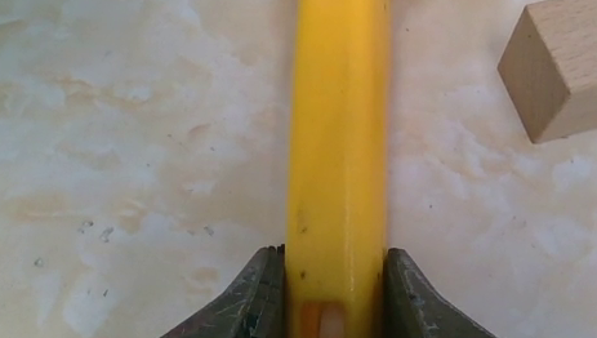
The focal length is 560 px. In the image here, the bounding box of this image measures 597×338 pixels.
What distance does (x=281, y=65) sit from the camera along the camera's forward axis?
18.1 centimetres

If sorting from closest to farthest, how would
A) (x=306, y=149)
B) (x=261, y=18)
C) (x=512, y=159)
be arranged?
(x=306, y=149) < (x=512, y=159) < (x=261, y=18)

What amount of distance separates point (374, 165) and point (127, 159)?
0.251ft

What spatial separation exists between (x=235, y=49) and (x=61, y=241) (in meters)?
0.078

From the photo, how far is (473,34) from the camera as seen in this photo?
183mm

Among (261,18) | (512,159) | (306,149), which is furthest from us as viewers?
(261,18)

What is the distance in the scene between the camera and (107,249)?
0.159 metres

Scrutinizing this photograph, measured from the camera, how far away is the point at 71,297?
154 millimetres

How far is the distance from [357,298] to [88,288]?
0.076 meters

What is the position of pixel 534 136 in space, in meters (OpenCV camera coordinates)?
(0.071, -0.010, 0.162)

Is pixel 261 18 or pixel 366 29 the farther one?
pixel 261 18

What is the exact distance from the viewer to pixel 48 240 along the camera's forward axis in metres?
0.162

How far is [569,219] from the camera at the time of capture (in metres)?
0.154

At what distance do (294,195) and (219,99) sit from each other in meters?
0.054

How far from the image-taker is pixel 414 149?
167 mm

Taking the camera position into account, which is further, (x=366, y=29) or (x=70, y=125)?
(x=70, y=125)

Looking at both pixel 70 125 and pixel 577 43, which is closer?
pixel 577 43

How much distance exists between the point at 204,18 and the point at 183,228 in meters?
0.073

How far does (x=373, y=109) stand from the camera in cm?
14.2

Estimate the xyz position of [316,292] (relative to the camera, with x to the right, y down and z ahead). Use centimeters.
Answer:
(0.4, 2.8, 12.9)

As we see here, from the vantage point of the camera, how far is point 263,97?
0.177 metres

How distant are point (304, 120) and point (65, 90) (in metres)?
0.085

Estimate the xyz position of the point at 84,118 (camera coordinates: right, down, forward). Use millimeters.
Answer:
(-65, -15, 177)
